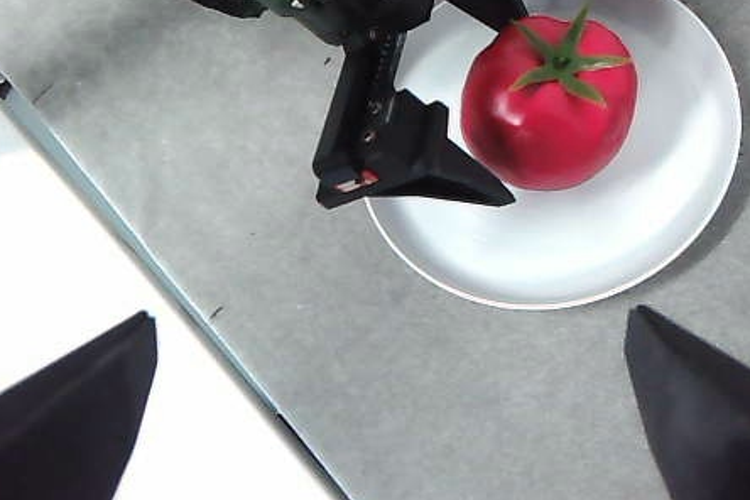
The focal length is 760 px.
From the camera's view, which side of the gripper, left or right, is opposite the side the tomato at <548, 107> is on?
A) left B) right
A)
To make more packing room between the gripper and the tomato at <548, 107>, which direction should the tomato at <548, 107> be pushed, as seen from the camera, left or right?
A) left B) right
B)
